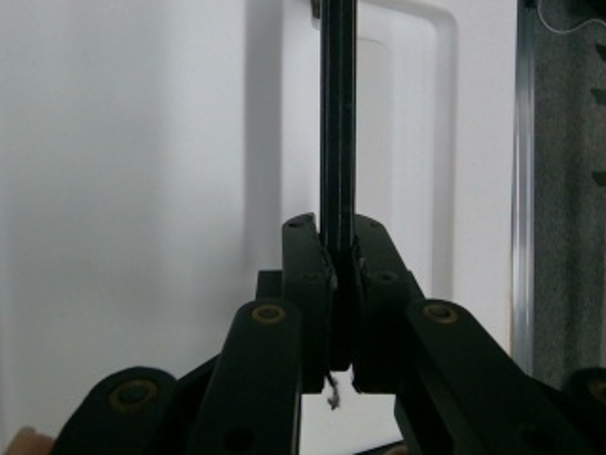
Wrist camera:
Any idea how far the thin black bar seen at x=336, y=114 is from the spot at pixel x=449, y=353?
It's about 0.06 m.

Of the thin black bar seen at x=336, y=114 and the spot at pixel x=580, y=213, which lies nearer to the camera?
The nearer one is the thin black bar seen at x=336, y=114.

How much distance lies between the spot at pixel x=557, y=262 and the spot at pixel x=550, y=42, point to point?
About 0.64 m apart.

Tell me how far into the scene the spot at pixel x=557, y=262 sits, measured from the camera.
Approximately 1.23 m.

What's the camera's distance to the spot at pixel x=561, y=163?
It's about 1.21 m away.

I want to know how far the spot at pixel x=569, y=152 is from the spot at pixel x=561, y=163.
I'd say 0.04 m.

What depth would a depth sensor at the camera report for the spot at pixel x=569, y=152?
1.22 m, roughly.

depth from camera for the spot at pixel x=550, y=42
Approximately 1.18 m.

